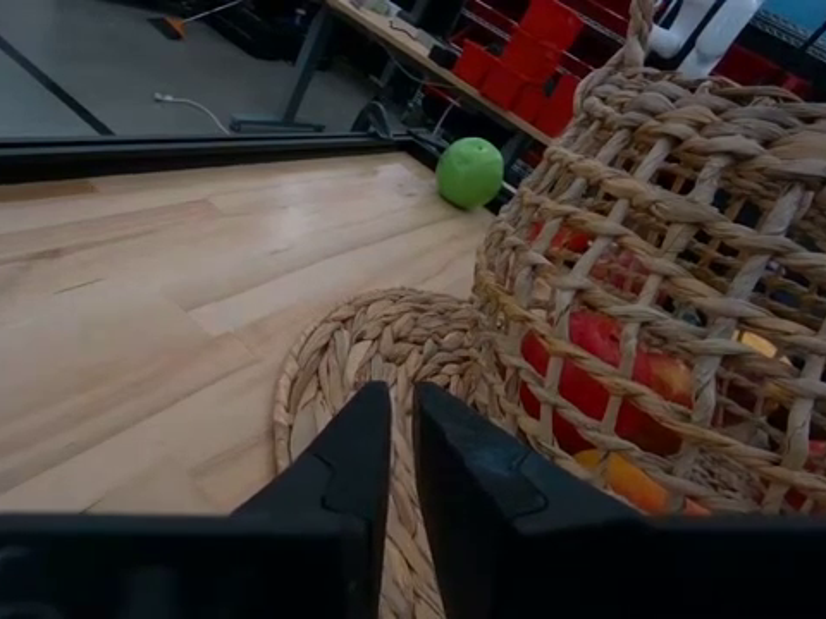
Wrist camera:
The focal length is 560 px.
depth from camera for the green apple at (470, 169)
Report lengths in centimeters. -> About 66.0 cm.
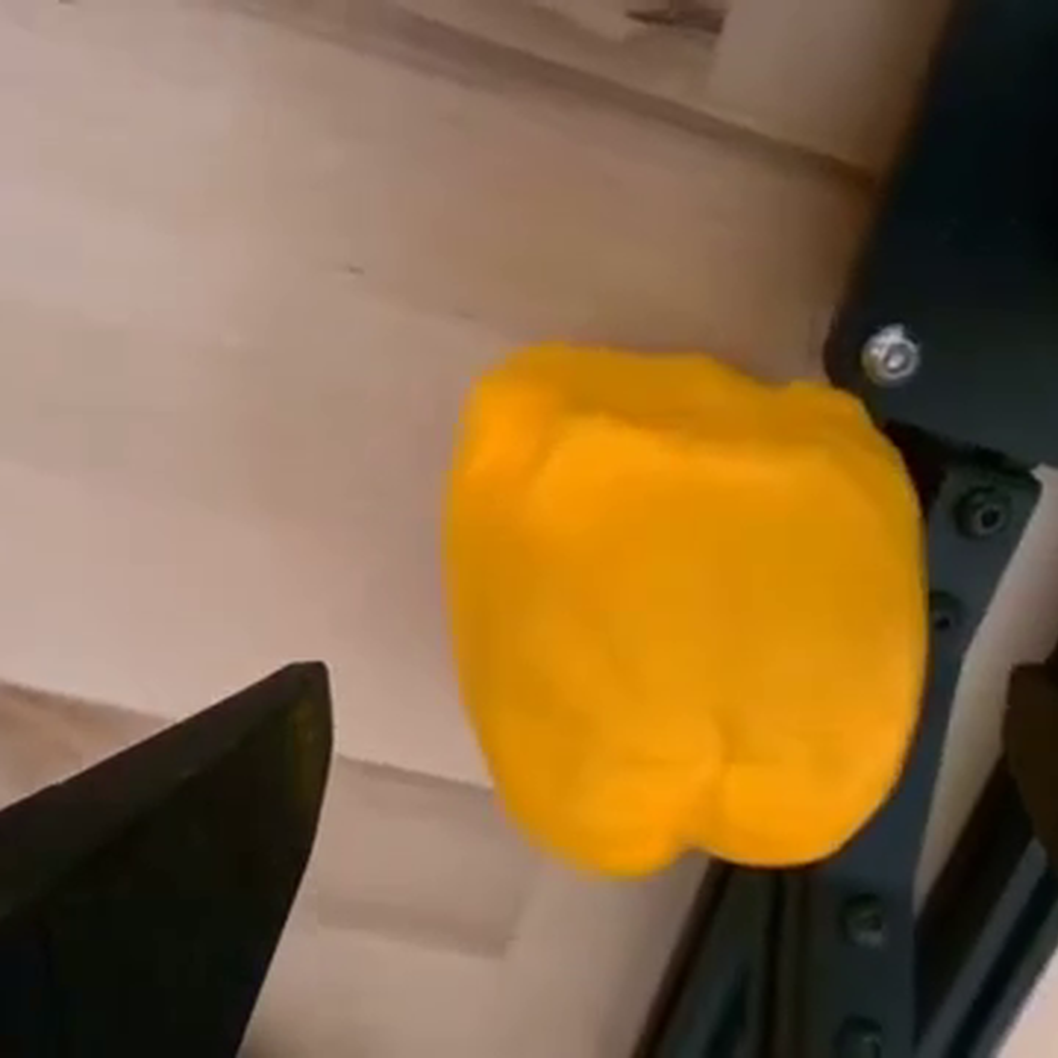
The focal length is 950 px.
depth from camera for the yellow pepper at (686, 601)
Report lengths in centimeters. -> About 12.3 cm.
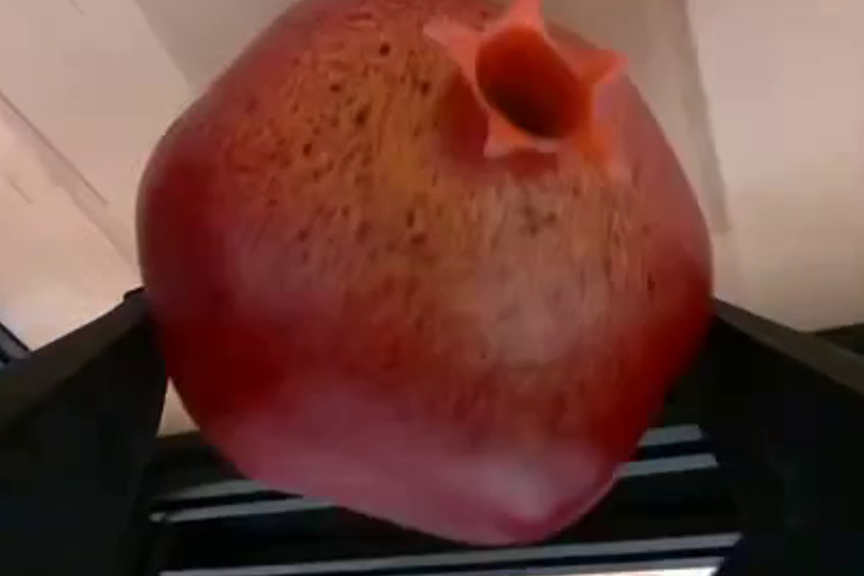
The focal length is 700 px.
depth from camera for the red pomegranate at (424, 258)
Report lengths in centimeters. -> About 7.2 cm.
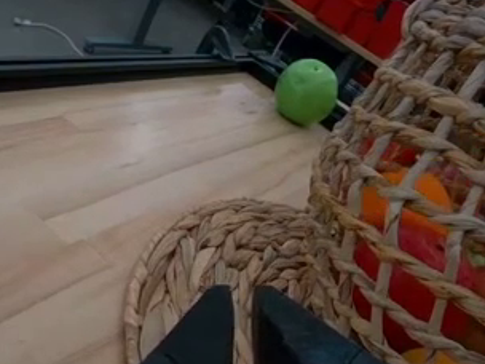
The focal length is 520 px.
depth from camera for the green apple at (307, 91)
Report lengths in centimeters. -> About 66.1 cm.
